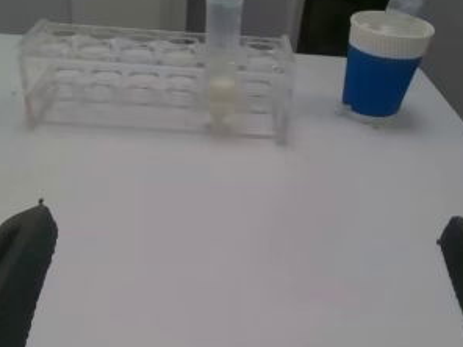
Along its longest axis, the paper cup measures 10 cm.
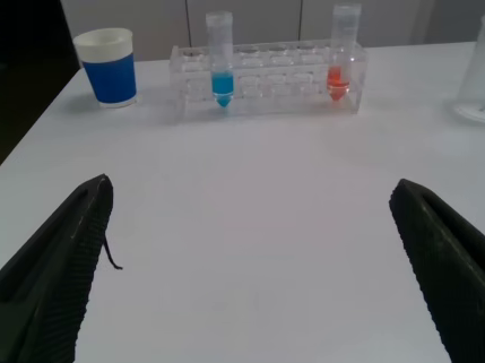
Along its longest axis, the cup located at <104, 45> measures 10 cm.
